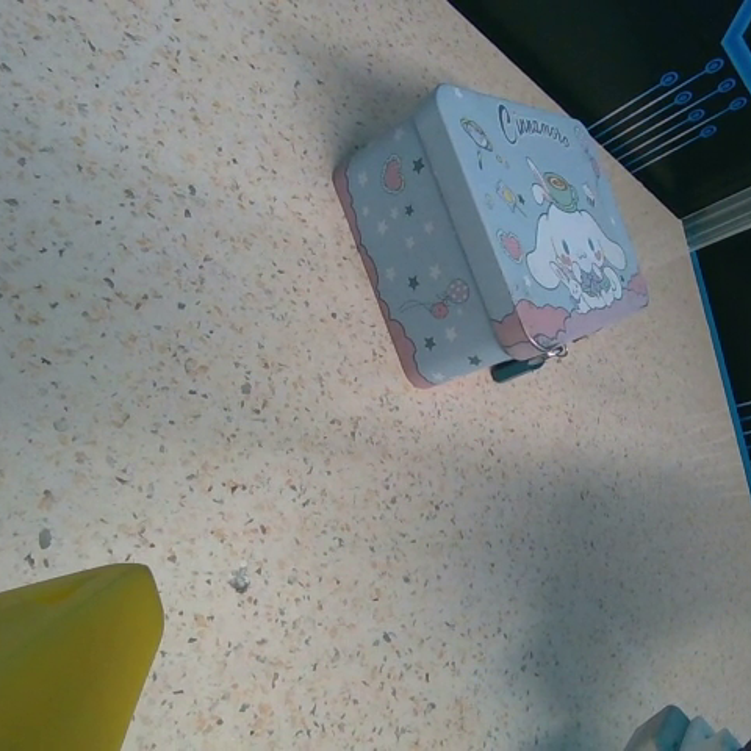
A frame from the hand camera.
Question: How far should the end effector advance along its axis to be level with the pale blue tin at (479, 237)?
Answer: 19.6 cm forward.

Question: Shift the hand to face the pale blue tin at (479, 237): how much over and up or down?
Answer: 0.8 cm right and 0.6 cm up.

